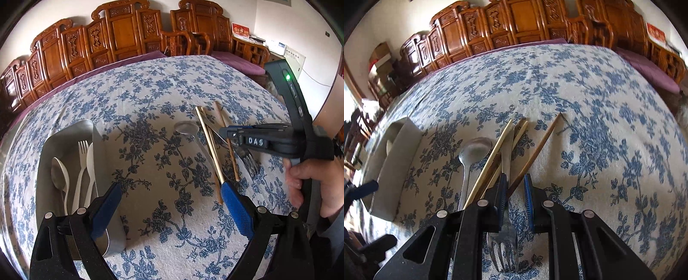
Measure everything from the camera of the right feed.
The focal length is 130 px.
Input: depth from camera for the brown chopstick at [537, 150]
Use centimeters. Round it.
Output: roughly 15 cm
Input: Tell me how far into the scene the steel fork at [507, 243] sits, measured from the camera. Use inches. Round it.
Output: roughly 4 in
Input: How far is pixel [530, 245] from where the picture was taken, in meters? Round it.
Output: roughly 0.09 m
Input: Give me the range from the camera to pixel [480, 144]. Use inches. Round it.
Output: roughly 7 in
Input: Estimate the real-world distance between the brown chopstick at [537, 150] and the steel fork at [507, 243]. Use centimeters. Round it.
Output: roughly 10 cm
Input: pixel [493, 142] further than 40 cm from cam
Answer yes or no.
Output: no
